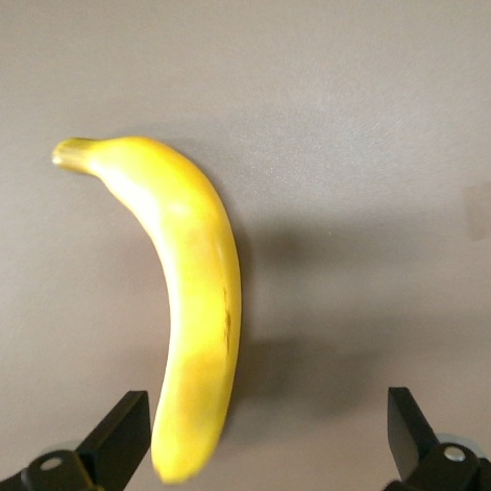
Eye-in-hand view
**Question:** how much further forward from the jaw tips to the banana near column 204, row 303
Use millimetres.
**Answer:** 28 mm

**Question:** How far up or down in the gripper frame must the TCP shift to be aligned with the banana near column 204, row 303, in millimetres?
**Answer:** Up 32 mm

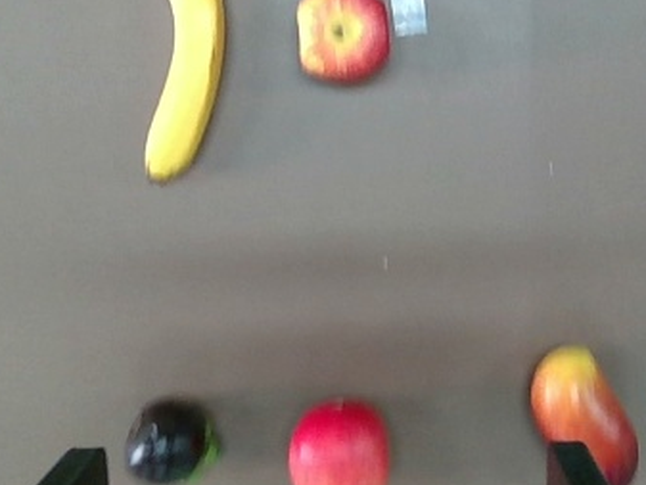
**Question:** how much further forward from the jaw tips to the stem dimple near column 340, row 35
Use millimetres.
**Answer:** 348 mm

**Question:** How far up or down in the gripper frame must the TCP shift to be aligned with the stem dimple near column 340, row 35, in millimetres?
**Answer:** Up 130 mm

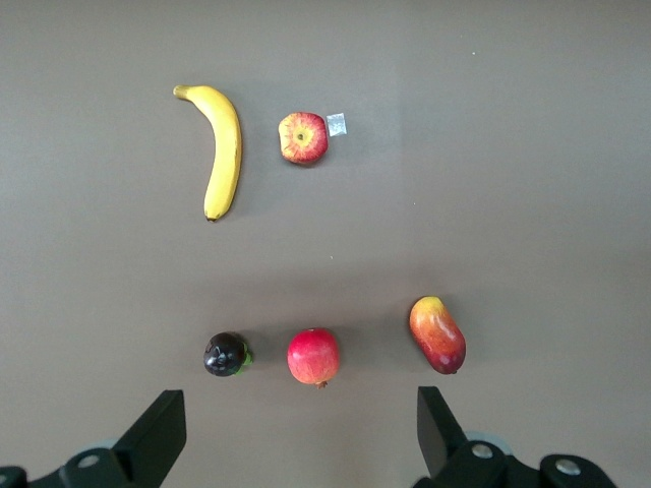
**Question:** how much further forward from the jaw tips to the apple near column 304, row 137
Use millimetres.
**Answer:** 362 mm

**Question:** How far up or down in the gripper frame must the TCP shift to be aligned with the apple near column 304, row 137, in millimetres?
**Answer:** Up 174 mm

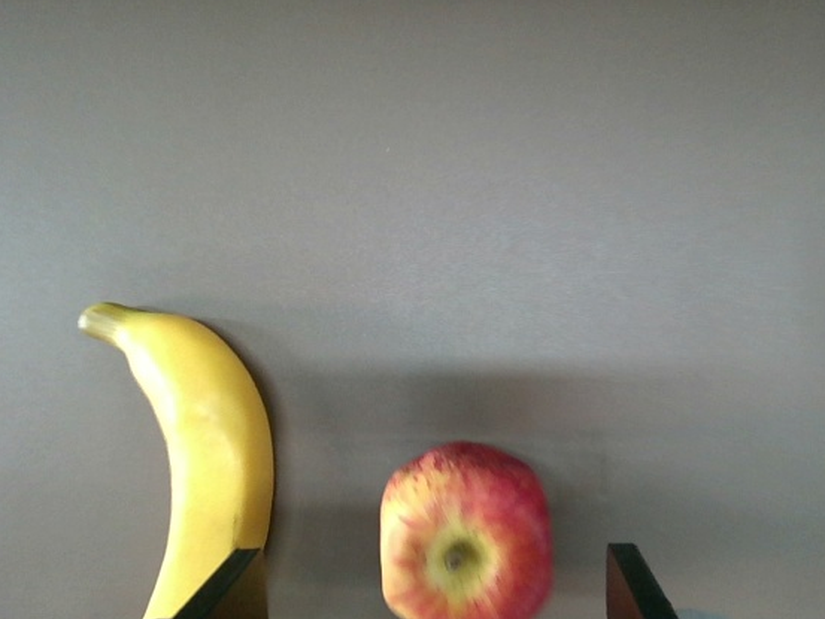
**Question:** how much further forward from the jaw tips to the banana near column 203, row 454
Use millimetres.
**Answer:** 71 mm

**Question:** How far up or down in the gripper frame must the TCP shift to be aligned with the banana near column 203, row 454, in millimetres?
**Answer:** Up 10 mm

